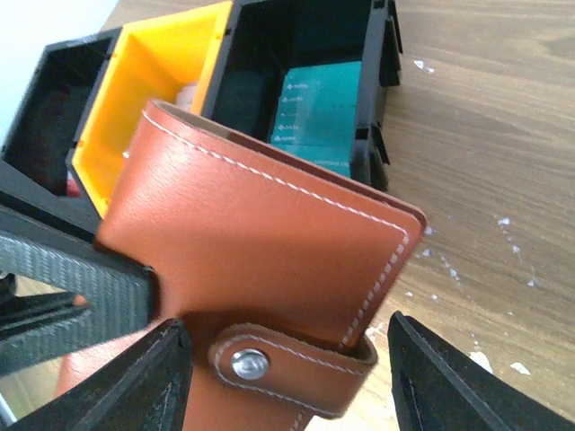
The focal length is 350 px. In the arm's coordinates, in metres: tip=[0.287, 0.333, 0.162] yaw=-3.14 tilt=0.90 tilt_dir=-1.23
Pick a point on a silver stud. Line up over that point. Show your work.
Silver stud: at (247, 365)
Spot straight below the gripper: (290, 337)
Gap right in the picture ≈ -0.007 m
Gap up in the picture ≈ -0.007 m
Picture right, in the arm's axes = (cos(yaw), sin(yaw)) = (cos(-3.14), sin(-3.14)) = (-1.000, -0.002)
Picture up, in the arm's axes = (-sin(yaw), cos(yaw)) = (0.002, -1.000)
Move = gap right × picture right + gap up × picture up = -0.007 × (-1.000, -0.002) + (-0.007) × (0.002, -1.000) = (0.007, 0.007) m
Goal = tip + move = (0.287, 0.333) + (0.007, 0.007) = (0.294, 0.340) m
Distance to move = √(0.007² + 0.007²) = 0.010 m
Lined up before moving (within 0.02 m)? 0.010 < 0.02, so yes
